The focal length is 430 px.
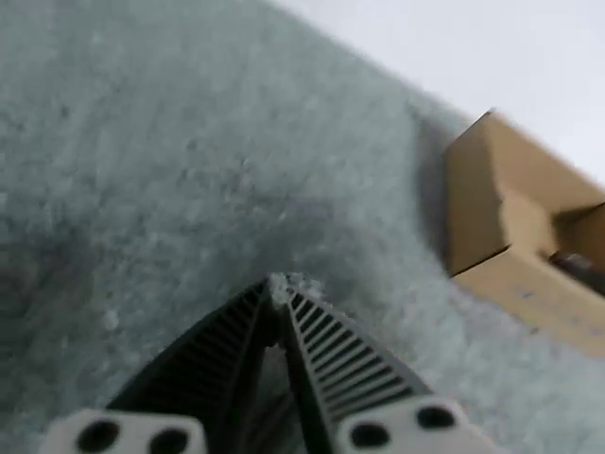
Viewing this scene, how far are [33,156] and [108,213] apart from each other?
42 mm

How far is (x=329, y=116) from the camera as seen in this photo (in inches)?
12.89

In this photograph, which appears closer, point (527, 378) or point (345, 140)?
point (527, 378)

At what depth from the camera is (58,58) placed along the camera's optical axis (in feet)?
0.758

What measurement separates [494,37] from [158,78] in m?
0.302

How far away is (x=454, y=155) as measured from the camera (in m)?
0.374

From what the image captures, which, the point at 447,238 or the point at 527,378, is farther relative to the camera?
the point at 447,238

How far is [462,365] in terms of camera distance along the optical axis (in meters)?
0.255

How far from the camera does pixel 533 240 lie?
0.377 m

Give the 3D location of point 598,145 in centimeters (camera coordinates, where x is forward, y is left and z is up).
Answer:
(46.1, -32.0, 9.0)

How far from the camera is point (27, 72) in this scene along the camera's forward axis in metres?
0.217

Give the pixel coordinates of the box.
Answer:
(514, 233)

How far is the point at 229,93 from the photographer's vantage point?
0.285 metres

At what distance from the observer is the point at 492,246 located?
271 millimetres

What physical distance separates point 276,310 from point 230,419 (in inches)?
1.37

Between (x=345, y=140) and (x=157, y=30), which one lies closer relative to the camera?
(x=157, y=30)

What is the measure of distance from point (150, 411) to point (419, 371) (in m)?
0.190

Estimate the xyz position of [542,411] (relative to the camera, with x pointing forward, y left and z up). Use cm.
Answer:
(26.8, -15.1, -11.5)
